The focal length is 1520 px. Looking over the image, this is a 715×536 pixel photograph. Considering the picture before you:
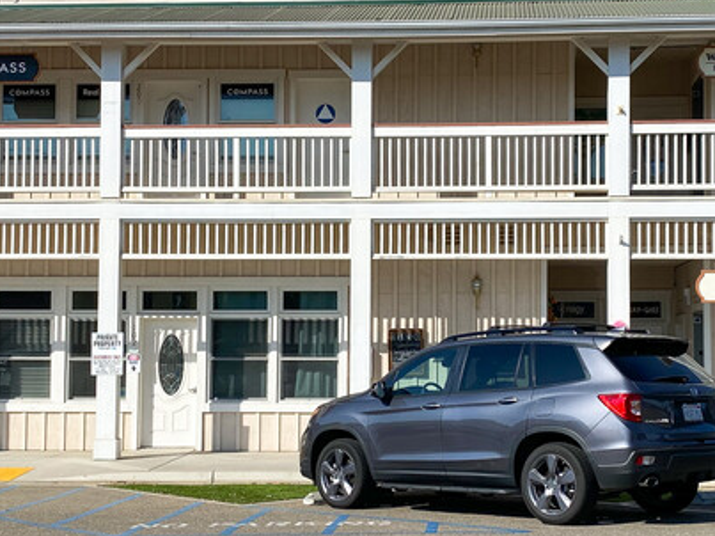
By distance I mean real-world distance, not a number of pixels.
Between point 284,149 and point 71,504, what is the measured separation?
6.28 meters

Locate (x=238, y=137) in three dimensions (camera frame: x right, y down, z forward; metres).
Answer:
(-1.51, -1.66, 19.29)

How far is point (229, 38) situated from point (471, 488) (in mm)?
7759

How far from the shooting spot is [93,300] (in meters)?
21.0

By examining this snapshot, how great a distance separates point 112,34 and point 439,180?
463 centimetres

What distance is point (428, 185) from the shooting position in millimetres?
19751

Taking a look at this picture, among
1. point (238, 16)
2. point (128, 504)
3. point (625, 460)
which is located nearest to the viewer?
point (625, 460)

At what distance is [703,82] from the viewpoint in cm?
2092

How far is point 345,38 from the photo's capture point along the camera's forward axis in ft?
61.7

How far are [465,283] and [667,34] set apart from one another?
14.4 ft

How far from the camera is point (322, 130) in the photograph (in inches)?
760

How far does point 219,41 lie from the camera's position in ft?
62.5

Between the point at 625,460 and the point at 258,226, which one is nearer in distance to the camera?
the point at 625,460

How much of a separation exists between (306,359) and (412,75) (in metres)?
4.15

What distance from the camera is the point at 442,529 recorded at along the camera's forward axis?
12.6 metres

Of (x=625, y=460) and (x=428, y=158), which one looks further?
(x=428, y=158)

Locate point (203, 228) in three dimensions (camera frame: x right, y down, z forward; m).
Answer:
(-2.03, -0.52, 19.99)

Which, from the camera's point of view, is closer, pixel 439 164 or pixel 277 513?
pixel 277 513

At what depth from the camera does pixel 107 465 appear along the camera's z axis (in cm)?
1841

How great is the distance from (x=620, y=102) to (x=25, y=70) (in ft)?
26.1

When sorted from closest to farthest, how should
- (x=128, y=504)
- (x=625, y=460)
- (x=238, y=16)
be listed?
(x=625, y=460) → (x=128, y=504) → (x=238, y=16)

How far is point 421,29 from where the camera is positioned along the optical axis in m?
18.5

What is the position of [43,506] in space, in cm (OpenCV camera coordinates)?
(-308, 234, 1492)
